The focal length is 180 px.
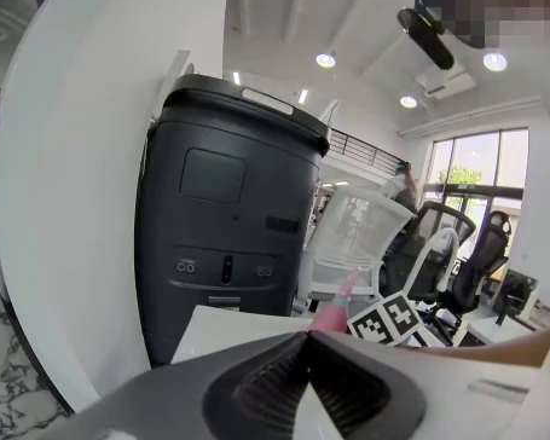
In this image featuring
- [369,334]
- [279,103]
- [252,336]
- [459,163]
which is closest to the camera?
[369,334]

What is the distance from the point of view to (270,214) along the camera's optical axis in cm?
53.7

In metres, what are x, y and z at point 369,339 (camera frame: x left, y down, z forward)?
(-0.130, 0.167, 0.200)

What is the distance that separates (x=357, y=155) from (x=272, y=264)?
6.255 m

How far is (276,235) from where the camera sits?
1.822 ft

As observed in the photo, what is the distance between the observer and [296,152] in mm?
539

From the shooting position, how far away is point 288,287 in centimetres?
62.9

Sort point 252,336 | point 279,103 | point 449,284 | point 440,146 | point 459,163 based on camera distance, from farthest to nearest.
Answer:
point 440,146, point 459,163, point 449,284, point 279,103, point 252,336

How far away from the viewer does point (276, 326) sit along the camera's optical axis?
0.369m

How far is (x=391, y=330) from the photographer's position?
0.182m

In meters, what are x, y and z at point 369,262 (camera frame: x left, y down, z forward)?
(-0.499, 0.222, 0.862)

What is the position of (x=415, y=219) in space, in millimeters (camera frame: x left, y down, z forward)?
(-703, -21, 760)

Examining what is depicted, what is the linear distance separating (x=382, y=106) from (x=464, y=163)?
325.7cm

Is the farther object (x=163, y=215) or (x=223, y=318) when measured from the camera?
(x=163, y=215)

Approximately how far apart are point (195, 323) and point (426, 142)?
7438mm

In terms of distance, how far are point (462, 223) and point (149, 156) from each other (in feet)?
4.618

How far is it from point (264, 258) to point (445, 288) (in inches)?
22.50

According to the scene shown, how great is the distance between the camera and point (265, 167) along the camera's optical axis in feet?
1.671

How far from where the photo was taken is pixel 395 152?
5616mm

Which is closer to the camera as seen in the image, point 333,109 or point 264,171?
point 264,171

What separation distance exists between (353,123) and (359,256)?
19.962 ft

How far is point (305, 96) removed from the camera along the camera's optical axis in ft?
17.423

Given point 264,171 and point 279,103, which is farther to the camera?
point 264,171
